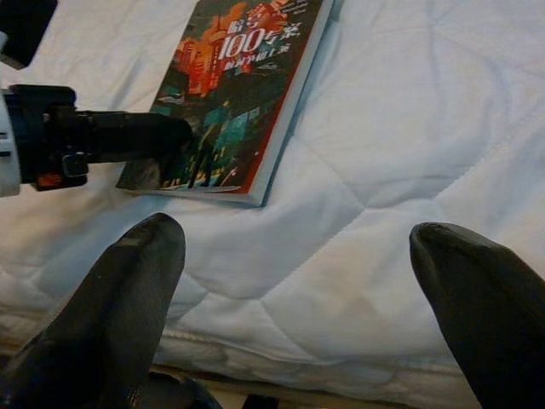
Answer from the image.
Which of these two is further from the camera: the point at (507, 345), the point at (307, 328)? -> The point at (307, 328)
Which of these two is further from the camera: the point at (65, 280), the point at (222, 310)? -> The point at (65, 280)
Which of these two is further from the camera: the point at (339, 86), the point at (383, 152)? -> The point at (339, 86)
